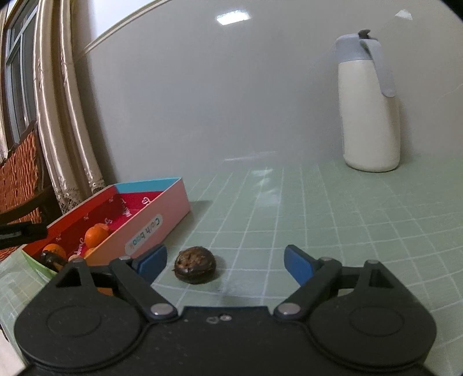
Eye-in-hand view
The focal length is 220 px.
[request] How wide do my fingers need to spread to hold the dark brown round fruit near (195,264)?
(A) 3.8 centimetres (B) 1.8 centimetres
[reply] A
[request] What is the true 3D distance from the box near (142,212) to the cream thermos jug near (369,107)?
(A) 82.4 centimetres (B) 38.1 centimetres (C) 8.2 centimetres (D) 17.6 centimetres
[reply] B
[request] From where this photo was taken, how far away is the box?
(A) 23.8 centimetres (B) 15.3 centimetres
[reply] A
